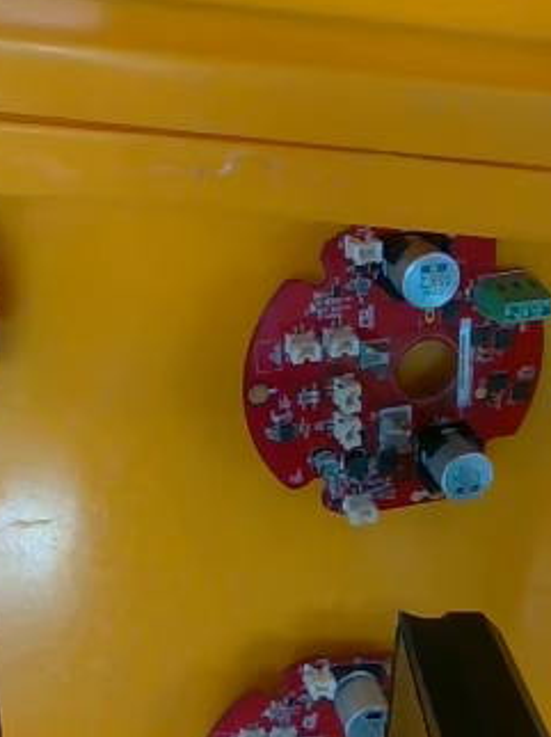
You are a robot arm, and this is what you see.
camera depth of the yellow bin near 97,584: 297 mm.
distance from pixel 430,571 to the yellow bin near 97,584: 108 mm.
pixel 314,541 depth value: 299 mm.
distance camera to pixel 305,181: 178 mm.
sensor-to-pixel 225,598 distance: 305 mm.
